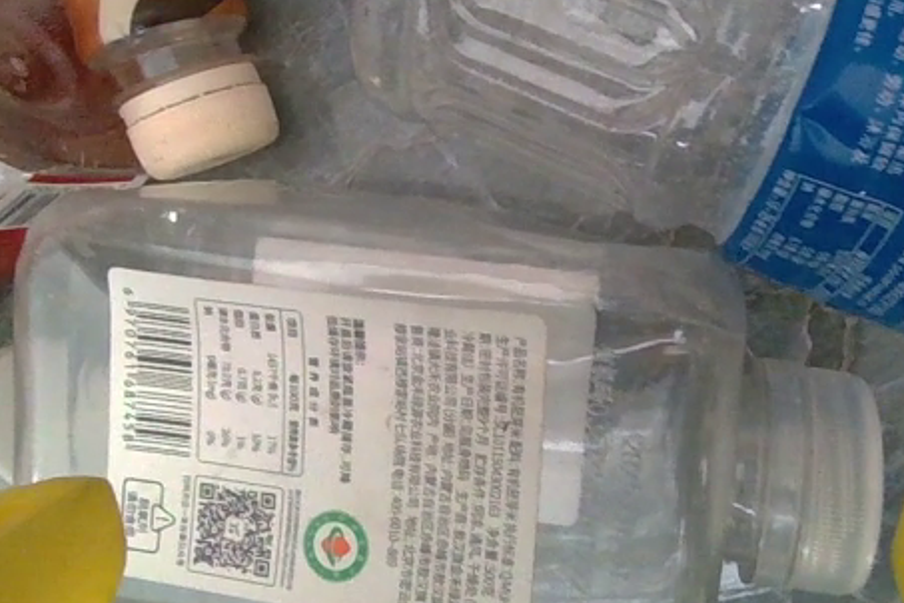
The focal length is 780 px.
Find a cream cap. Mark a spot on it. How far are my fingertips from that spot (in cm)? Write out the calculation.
Where the fingertips would meet: at (510, 516), depth ≈ 9.3 cm
Cream cap: at (200, 120), depth ≈ 17.0 cm
Forward = object depth − fingertip depth = 17.0 − 9.3 = 7.7 cm
Right of the fingertips ≈ -6.7 cm
Down from the fingertips ≈ -5.7 cm
Straight-line distance = √(forward² + right² + down²) = √(7.7² + (-6.7)² + (-5.7)²) = 11.7 cm
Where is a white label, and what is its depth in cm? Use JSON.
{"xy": [324, 454], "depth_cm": 14.1}
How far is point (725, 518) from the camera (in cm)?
13.4
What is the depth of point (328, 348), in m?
0.138
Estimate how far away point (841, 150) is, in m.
0.110
